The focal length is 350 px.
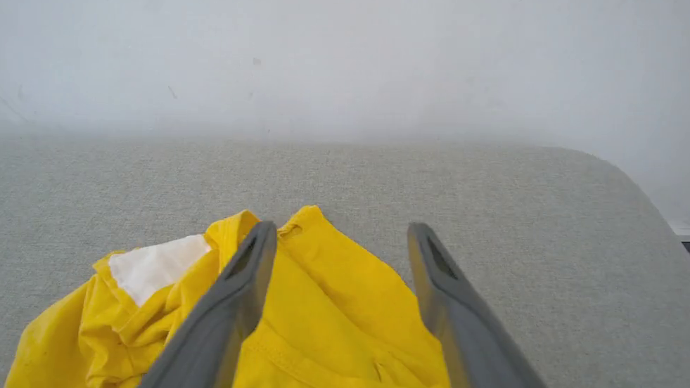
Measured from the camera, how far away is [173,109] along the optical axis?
47.9cm

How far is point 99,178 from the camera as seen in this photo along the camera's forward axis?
356 mm

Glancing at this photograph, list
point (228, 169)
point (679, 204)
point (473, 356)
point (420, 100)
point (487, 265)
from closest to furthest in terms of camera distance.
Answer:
point (473, 356), point (487, 265), point (228, 169), point (420, 100), point (679, 204)

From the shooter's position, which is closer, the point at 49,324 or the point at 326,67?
the point at 49,324

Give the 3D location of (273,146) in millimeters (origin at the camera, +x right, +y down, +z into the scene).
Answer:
(-82, -53, 390)

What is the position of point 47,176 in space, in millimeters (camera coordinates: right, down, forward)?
(-317, -18, 360)

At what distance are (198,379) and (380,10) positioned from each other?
38.0 centimetres

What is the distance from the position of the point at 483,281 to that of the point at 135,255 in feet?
0.831

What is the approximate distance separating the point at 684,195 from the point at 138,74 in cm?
85.3

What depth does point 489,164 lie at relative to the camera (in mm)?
367

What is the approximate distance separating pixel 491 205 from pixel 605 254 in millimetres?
101

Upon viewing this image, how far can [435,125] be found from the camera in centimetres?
47.1

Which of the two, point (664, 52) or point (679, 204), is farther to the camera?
point (679, 204)

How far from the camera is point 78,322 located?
0.704 ft

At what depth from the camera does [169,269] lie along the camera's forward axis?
9.07 inches

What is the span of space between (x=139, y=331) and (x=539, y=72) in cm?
46.3

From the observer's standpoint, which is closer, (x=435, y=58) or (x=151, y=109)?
(x=435, y=58)

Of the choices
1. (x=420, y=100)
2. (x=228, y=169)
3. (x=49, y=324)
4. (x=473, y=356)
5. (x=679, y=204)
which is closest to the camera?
(x=473, y=356)

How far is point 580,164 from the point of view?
1.262 ft

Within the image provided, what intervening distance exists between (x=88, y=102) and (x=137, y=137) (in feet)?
0.255

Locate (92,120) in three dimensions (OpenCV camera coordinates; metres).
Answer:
(-0.378, -0.110, 0.507)

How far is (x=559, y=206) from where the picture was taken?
333 millimetres

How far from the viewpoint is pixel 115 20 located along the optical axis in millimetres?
387
